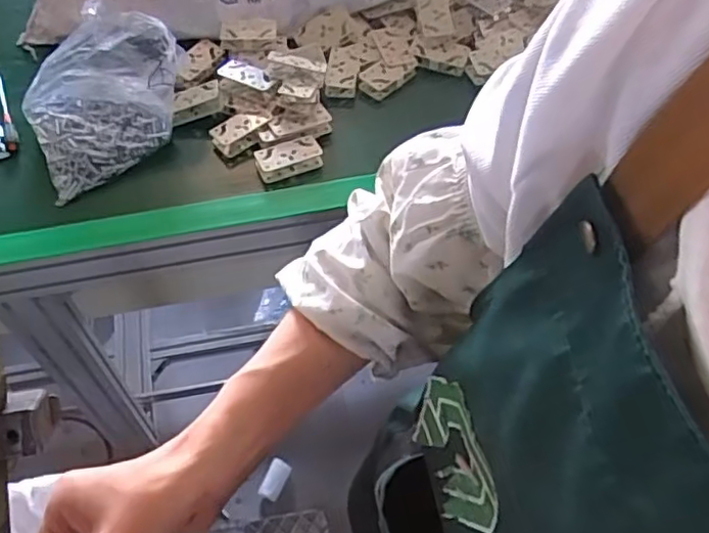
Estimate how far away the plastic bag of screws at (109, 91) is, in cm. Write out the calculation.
Opposite edges: (97, 1), (97, 188)
Real span ≈ 24.3 cm
Apparent span = 188 − 1 = 187 px
Focal length ≈ 630 px
Distance = focal length × real span ÷ apparent span = 630 × 24.3 ÷ 187 = 81.9 cm
